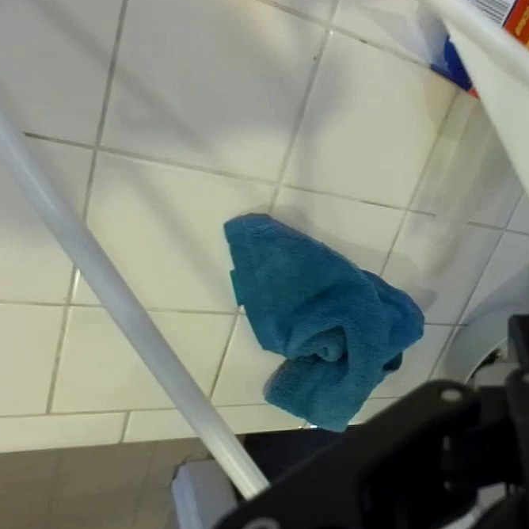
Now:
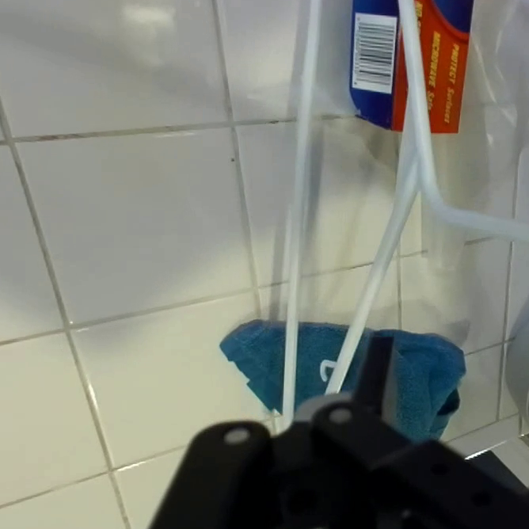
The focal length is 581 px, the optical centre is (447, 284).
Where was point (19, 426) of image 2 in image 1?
[3, 224]
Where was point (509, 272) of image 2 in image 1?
[487, 264]
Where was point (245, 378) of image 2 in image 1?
[232, 264]
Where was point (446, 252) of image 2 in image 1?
[446, 222]
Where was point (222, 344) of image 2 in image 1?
[227, 223]
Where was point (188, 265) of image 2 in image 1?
[231, 136]
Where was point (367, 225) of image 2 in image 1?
[395, 169]
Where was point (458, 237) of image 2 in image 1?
[467, 213]
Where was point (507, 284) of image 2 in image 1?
[480, 273]
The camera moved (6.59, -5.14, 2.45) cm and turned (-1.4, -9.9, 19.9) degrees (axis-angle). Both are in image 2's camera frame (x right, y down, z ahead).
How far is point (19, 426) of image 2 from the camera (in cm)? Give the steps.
Same point in image 1: (3, 224)
Lens distortion: small
With the camera's turn undone = (3, 224) rotated by (1.4, 9.9, -19.9) degrees = (146, 339)
Parallax in x = 146 - 19 = 127 px
Pixels from centre = 146 - 447 = -301 px
Depth = (focal length * move right - pixels from centre * move ahead) / parallax = (581 * 6.59 - (-301) * 2.45) / 127 = (3828.79 - (-737.45)) / 127 = 4566.24 / 127 = 36.0 cm
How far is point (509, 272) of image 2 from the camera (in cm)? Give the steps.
Same point in image 1: (487, 264)
Lens distortion: small
With the camera's turn undone = (487, 264) rotated by (1.4, 9.9, -19.9) degrees = (576, 219)
Parallax in x = 576 - 509 = 67 px
Pixels from centre = 576 - 447 = 129 px
Depth = (focal length * move right - pixels from centre * move ahead) / parallax = (581 * 6.59 - 129 * 2.45) / 67 = (3828.79 - 316.05) / 67 = 3512.74 / 67 = 52.4 cm
